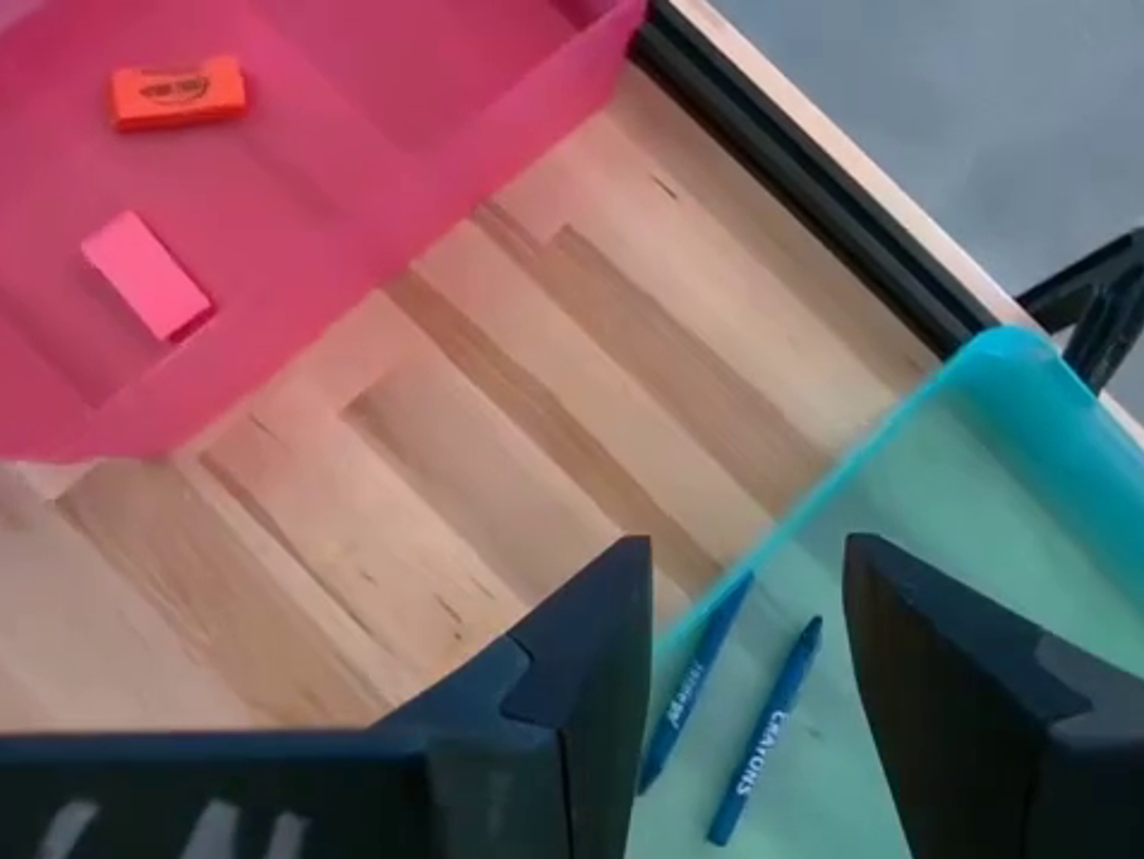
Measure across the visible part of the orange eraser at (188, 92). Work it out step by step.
True span ≈ 4.6 cm
Endpoints: (113, 102), (242, 85)
Span in the image = √((242 - 113)² + (102 - 85)²) = 130 px
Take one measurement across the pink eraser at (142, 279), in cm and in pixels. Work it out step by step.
True span ≈ 2.3 cm
Endpoints: (121, 297), (171, 255)
Span in the image = √((171 - 121)² + (297 - 255)²) = 65 px
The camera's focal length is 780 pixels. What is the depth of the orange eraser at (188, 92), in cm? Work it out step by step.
Distance = focal length · true span / span in the image = 780 · 4.6 / 130 = 27.6 cm
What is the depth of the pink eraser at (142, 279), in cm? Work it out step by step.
Distance = focal length · true span / span in the image = 780 · 2.3 / 65 = 27.6 cm
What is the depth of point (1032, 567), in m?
0.314
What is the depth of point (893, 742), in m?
0.088
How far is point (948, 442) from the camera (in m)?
0.316
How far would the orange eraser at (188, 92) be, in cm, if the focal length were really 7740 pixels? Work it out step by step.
Distance = focal length · true span / span in the image = 7740 · 4.6 / 130 = 273.9 cm
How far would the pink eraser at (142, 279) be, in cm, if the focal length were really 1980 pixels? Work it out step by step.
Distance = focal length · true span / span in the image = 1980 · 2.3 / 65 = 70.1 cm
